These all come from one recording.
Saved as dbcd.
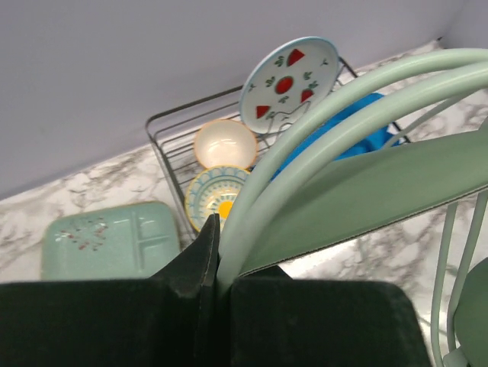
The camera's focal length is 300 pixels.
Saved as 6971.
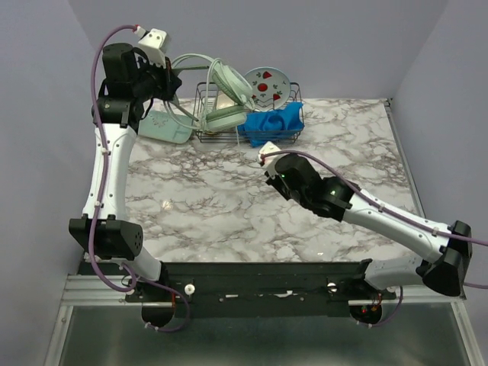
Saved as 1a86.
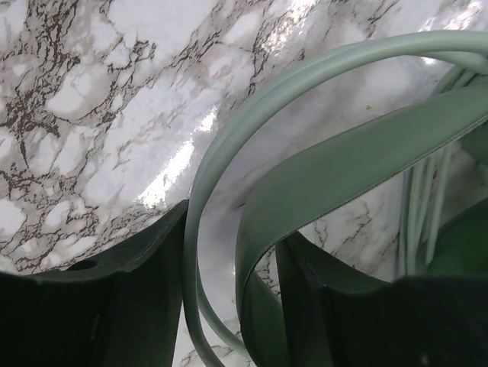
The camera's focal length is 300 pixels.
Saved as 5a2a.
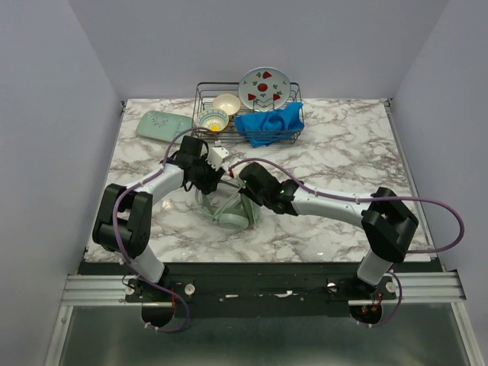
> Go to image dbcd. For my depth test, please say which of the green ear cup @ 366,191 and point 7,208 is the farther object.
point 7,208
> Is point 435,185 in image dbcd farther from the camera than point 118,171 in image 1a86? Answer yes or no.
no
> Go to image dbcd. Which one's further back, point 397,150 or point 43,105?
point 43,105
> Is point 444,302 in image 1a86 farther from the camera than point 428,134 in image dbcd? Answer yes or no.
no
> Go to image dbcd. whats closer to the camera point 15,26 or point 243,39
point 15,26
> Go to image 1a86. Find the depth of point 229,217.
approximately 182 millimetres
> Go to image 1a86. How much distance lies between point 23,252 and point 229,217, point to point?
approximately 132 millimetres
